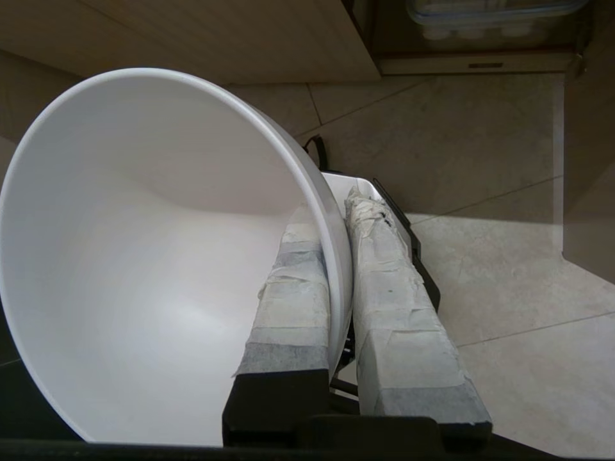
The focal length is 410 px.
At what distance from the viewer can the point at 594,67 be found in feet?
2.410

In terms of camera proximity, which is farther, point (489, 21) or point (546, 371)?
point (546, 371)

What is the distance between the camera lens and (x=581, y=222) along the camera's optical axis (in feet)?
2.621

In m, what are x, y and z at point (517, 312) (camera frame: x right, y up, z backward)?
(0.511, -0.201, -1.007)

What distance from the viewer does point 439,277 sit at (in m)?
1.066

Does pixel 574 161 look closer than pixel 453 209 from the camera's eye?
Yes

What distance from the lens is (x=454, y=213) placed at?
1045 mm

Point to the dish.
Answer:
[147, 269]

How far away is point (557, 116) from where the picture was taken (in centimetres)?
95.3

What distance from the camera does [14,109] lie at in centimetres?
106.1

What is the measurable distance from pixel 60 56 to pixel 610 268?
1.179m

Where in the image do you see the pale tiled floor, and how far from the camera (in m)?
[532, 320], 0.997 m

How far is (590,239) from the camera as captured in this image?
749 mm

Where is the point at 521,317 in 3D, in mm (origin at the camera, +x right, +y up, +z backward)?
(521, -213, -1004)

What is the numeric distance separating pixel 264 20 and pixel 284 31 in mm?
53

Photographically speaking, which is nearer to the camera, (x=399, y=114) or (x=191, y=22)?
(x=191, y=22)

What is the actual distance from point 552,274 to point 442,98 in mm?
498

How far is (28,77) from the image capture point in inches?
42.97

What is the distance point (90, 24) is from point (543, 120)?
38.10 inches
